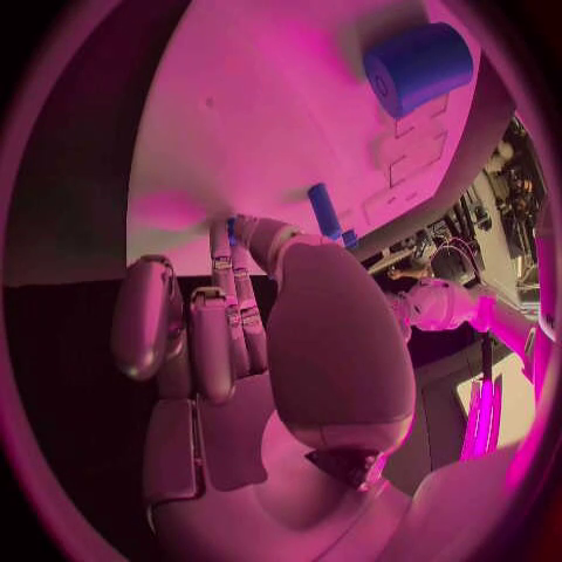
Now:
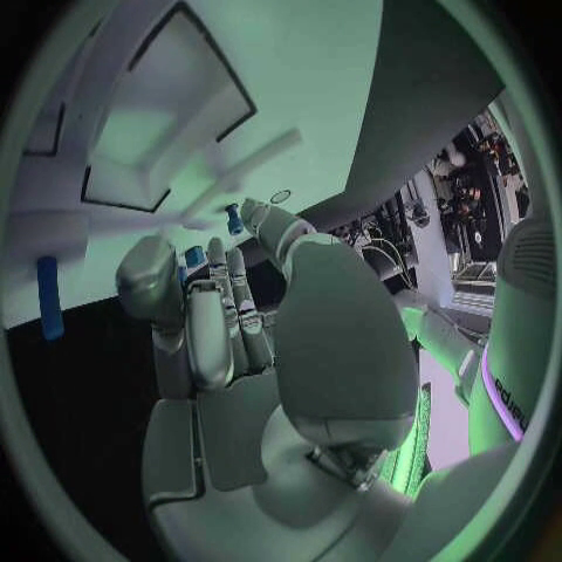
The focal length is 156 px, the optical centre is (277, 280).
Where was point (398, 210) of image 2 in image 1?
[464, 211]
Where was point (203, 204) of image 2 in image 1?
[384, 194]
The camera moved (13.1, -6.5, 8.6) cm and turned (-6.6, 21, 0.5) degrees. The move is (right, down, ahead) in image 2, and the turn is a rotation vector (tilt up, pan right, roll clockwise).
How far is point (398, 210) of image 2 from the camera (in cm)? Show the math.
Same point in image 1: (464, 211)
Lens distortion: too large to triangulate
Depth by eye ≈ 47.1 cm
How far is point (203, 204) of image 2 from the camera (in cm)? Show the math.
Same point in image 1: (384, 194)
Lens distortion: too large to triangulate
Depth by eye ≈ 10.8 cm
